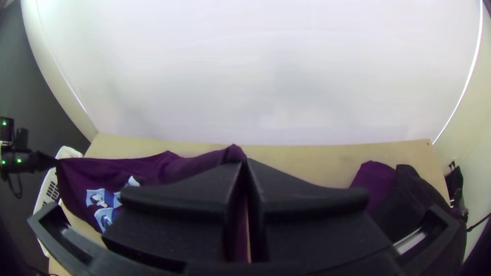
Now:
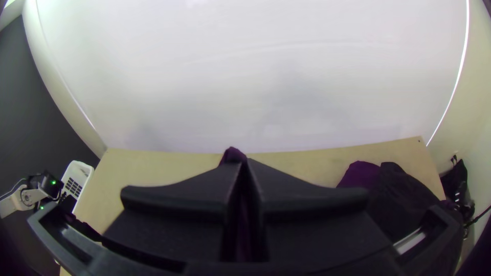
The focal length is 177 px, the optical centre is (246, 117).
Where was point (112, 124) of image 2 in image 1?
[104, 108]
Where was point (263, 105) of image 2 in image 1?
[268, 93]
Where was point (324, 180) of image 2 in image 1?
[332, 179]
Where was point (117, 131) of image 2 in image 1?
[109, 115]
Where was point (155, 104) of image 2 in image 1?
[148, 87]
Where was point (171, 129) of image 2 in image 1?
[165, 115]
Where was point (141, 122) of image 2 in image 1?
[133, 106]
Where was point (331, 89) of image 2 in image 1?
[343, 81]
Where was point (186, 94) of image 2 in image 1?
[183, 77]
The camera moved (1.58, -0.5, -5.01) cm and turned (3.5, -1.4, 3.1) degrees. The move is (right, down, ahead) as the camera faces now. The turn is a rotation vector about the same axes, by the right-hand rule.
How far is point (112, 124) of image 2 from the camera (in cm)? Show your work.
Match in image 1: (104, 108)
Lens distortion: too large to triangulate
Depth by eye ~ 71.0 cm
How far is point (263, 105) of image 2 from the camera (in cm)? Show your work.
Match in image 1: (268, 93)
Lens distortion: small
Without the rotation = (268, 93) rotated by (-3.5, 1.4, -3.1) degrees = (271, 103)
Disparity in x = 271 - 263 = 8 px, too small to triangulate
Depth by eye ~ 49.8 cm
